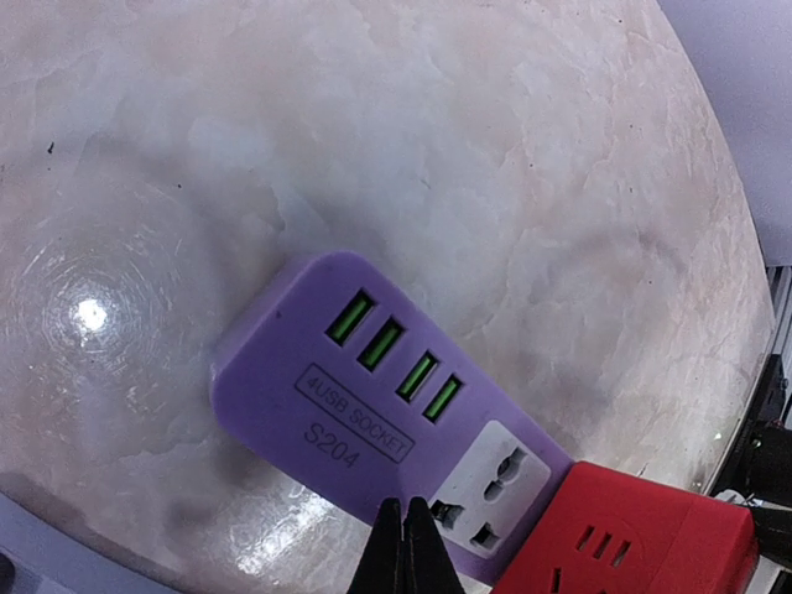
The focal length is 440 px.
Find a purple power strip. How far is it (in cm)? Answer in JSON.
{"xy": [295, 395], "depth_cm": 9.0}
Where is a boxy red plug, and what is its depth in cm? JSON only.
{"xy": [616, 532], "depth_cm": 9.5}
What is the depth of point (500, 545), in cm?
11.4
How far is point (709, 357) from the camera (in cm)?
23.7
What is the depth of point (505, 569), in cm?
11.5
